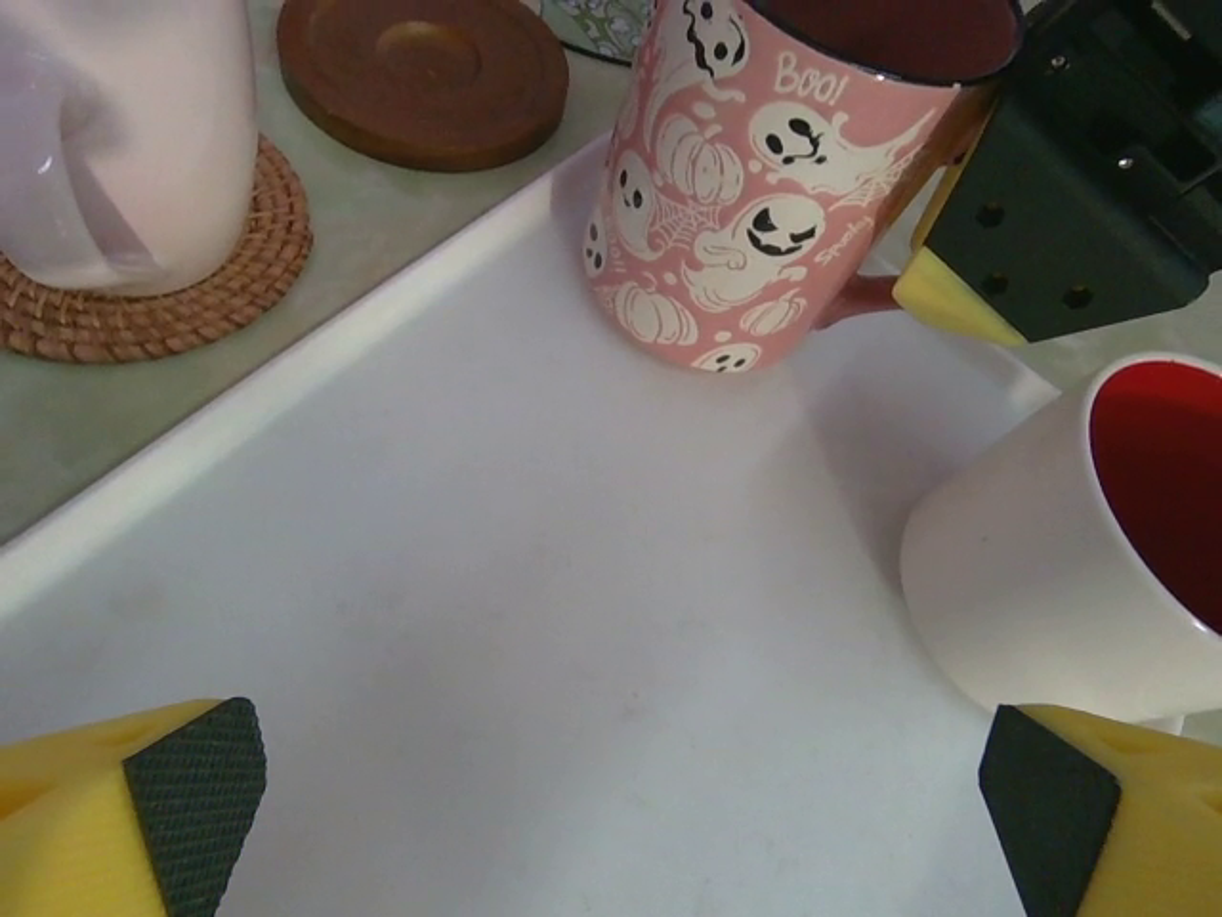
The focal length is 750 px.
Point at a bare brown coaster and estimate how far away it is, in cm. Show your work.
Pixel: (424, 73)
Opposite edges: (287, 86), (568, 86)
Size in the image = 568 − 287 = 281 px
Actual size ≈ 10.4 cm
Distance from the camera = focal length × actual size ÷ size in the image = 750 × 10.4 ÷ 281 = 27.8 cm
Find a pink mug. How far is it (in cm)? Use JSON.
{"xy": [755, 182], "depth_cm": 18.2}
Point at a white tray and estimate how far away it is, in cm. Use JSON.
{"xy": [478, 631], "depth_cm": 19.8}
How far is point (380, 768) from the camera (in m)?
0.178
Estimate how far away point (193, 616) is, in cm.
18.3
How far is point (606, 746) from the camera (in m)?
0.193
